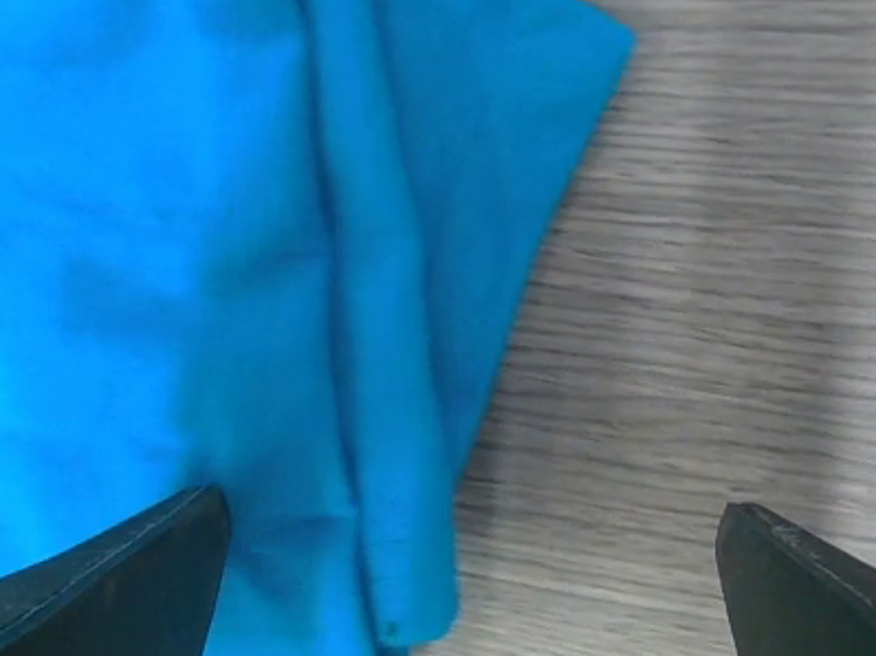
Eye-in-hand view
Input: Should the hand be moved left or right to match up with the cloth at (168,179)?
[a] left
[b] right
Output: [a] left
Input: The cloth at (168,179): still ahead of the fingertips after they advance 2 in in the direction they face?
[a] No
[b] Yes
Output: [a] No
